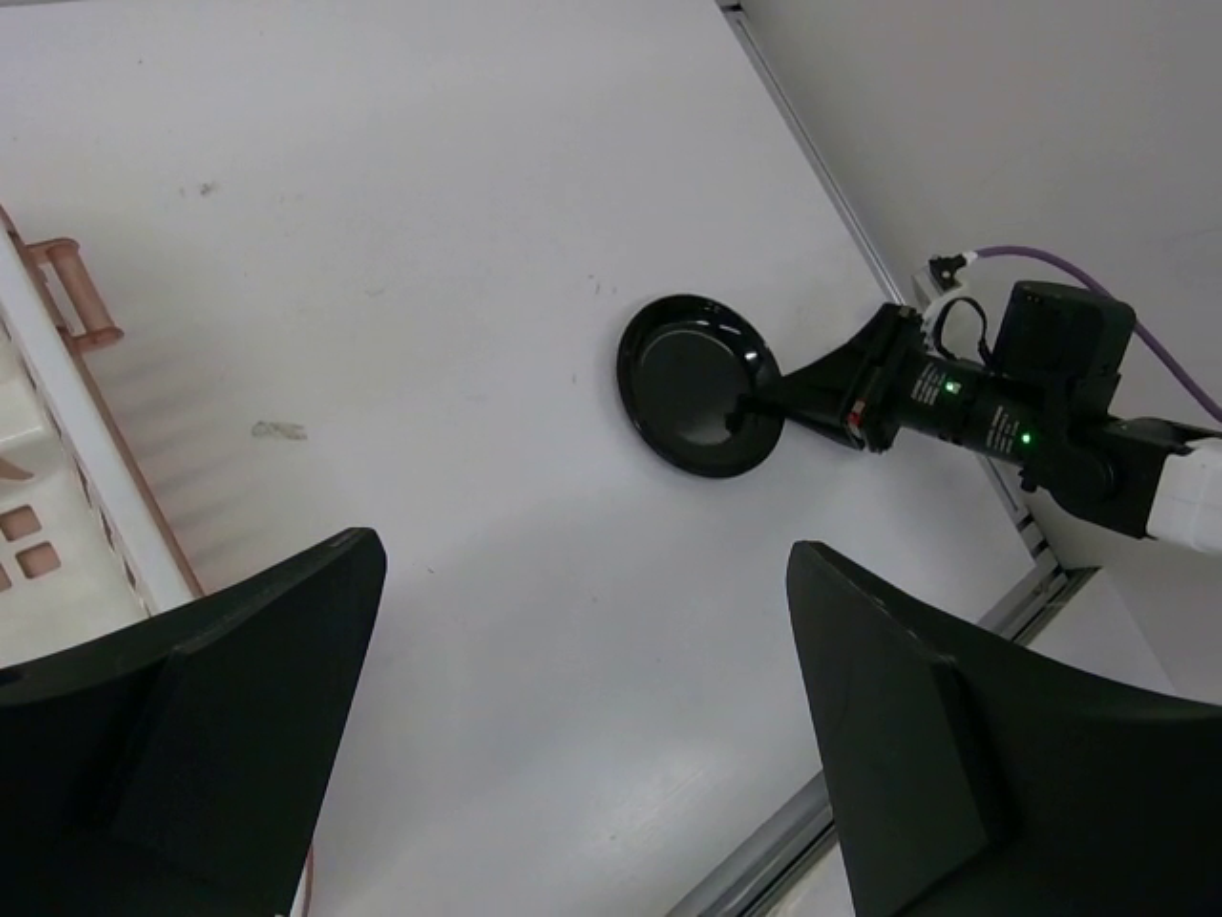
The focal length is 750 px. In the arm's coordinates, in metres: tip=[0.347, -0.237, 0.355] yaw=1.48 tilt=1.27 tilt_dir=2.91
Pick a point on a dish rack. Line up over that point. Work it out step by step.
Dish rack: pixel (96, 564)
Spot straight below the gripper: (358, 673)
Gap right in the picture ≈ -0.140 m
Gap up in the picture ≈ 0.047 m
Picture right, in the arm's axes = (cos(yaw), sin(yaw)) = (cos(1.48), sin(1.48)) = (0.091, 0.996)
Picture up, in the arm's axes = (-sin(yaw), cos(yaw)) = (-0.996, 0.091)
Move = gap right * picture right + gap up * picture up = -0.140 * (0.091, 0.996) + 0.047 * (-0.996, 0.091) = (-0.060, -0.135) m
New position = tip + move = (0.347, -0.237) + (-0.060, -0.135) = (0.287, -0.372) m
Distance to move = sqrt((-0.060)^2 + (-0.135)^2) = 0.148 m
Lined up already (within 0.02 m)? 0.148 >= 0.02, so no
